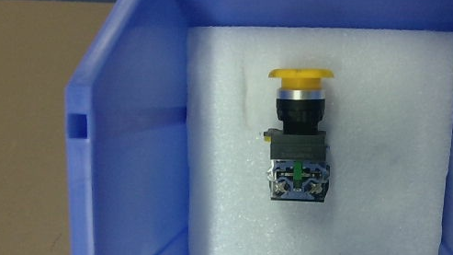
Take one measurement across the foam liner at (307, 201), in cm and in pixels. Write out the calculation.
Physical size ~ 16.6 cm
Endpoints: (190, 201), (442, 201)
Size in pixels = 442 - 190 = 252 px
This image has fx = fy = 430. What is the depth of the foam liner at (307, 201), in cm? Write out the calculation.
Depth = focal length * physical size / size in pixels = 430 * 16.6 / 252 = 28.3 cm
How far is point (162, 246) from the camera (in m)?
0.256
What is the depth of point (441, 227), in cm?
27.6
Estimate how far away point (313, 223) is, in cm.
28.3
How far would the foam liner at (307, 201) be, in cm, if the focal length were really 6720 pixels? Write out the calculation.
Depth = focal length * physical size / size in pixels = 6720 * 16.6 / 252 = 442.7 cm
